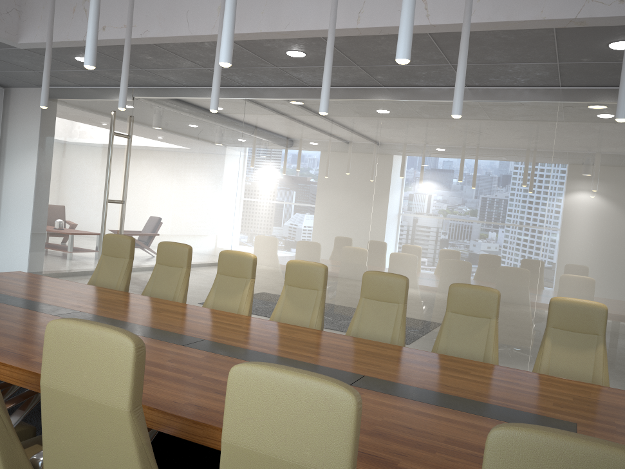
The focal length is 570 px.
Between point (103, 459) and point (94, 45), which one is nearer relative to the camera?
point (103, 459)

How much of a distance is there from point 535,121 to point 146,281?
5804mm

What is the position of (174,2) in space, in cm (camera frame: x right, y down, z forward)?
(-139, -232, 571)

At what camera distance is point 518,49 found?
506cm

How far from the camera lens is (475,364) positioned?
4.17 metres

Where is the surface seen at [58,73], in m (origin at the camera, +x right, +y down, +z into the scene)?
(-3.69, -2.33, 8.27)

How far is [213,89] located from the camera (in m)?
4.70

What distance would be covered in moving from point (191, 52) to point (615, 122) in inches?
181

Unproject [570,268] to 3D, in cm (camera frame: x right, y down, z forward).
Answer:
(278, 36, 614)

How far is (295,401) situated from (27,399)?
2.21 meters

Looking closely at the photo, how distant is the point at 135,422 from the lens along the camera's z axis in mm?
1972

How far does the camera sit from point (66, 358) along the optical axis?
207 cm

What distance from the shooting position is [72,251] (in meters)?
9.23

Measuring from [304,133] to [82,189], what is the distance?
3.99m

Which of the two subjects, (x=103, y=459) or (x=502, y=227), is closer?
(x=103, y=459)

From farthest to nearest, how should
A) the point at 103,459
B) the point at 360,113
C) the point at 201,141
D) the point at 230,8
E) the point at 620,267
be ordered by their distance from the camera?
the point at 201,141 → the point at 360,113 → the point at 620,267 → the point at 230,8 → the point at 103,459

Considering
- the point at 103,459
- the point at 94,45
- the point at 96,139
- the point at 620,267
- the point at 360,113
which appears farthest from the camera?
the point at 96,139

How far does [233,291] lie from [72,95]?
5.40m

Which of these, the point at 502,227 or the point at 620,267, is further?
the point at 502,227

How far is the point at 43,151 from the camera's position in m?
9.52

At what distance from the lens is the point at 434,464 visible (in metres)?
2.37

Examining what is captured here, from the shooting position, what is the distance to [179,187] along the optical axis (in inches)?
328

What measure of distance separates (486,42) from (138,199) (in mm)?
5695
